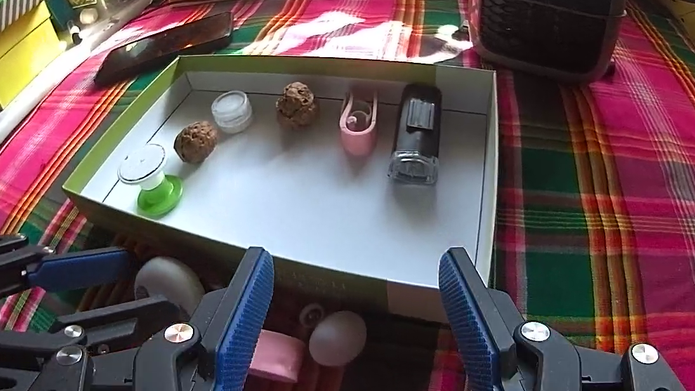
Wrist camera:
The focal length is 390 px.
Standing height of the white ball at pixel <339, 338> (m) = 0.024
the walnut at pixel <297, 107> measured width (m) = 0.026
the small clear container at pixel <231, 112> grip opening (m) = 0.027
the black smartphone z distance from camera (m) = 0.367
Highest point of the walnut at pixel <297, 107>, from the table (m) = 0.031
